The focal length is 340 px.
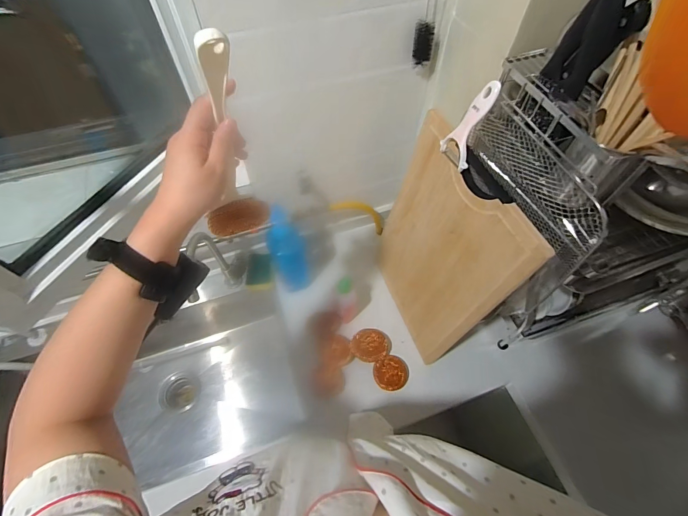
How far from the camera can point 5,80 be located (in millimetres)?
878

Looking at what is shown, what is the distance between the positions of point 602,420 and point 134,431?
3.737 ft

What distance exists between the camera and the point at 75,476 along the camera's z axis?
0.23 m

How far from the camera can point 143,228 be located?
0.971ft

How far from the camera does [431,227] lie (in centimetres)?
68.0

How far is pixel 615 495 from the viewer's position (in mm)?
798

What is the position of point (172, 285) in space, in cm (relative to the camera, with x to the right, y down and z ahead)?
(-16.7, 2.7, 32.7)

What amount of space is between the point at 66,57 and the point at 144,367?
0.88 meters

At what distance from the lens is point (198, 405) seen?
89.3 cm

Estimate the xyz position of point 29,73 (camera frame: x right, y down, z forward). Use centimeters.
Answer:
(-83.9, -49.3, 90.0)

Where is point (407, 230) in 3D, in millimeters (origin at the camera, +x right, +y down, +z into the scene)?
(144, -63, 770)

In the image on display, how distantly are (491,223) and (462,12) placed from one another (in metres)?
0.35

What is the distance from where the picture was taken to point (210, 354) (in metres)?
0.95

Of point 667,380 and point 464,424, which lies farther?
point 464,424

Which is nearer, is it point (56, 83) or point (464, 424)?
point (56, 83)

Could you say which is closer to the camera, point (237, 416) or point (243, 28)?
point (243, 28)

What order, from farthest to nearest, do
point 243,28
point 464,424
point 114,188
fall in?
point 464,424 > point 114,188 > point 243,28

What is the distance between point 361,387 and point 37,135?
2.967 ft

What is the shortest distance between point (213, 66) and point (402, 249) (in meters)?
0.60

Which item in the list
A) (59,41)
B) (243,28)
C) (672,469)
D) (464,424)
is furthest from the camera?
(464,424)

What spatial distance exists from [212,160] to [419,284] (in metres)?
0.56

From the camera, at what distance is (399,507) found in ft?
0.81

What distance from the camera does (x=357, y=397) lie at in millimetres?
735
